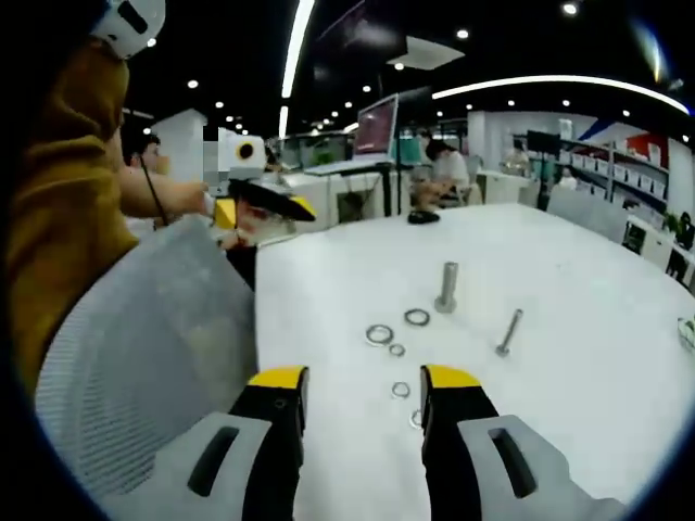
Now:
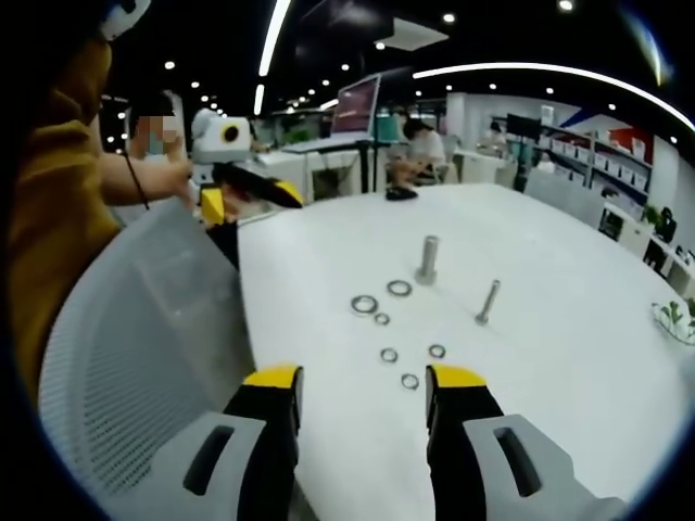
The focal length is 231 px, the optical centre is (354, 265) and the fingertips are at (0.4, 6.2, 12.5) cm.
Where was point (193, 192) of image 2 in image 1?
[209, 205]
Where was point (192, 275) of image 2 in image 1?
[208, 295]
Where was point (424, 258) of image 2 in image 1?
[443, 286]
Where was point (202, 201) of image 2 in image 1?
[216, 212]
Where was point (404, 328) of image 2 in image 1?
[420, 360]
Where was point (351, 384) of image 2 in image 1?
[360, 416]
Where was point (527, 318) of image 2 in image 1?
[550, 349]
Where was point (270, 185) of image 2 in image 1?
[285, 199]
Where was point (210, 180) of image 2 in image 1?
[225, 193]
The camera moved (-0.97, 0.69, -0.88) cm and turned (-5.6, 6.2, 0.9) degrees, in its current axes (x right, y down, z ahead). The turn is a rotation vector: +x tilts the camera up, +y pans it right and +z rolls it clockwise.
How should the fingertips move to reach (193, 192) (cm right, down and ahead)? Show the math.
Same point in image 1: (209, 205)
Lens distortion: too large to triangulate
Depth by eye: about 21.1 cm
Right of the camera: about -18.7 cm
Down from the camera: about -8.4 cm
From the fingertips = (right, down, depth) - fingertips = (-18.7, -8.4, 21.1) - (0.4, 6.2, 12.5) = (-19.1, -14.6, 8.6) cm
Would closing now pinch that exact spot? no
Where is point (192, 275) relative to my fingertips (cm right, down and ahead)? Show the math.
Same point in image 1: (208, 295)
Lens distortion: too large to triangulate
Depth by eye: about 25.7 cm
Right of the camera: about -22.0 cm
Down from the camera: about 1.4 cm
From the fingertips = (right, down, depth) - fingertips = (-22.0, 1.4, 25.7) - (0.4, 6.2, 12.5) = (-22.4, -4.8, 13.2) cm
Would closing now pinch that exact spot? no
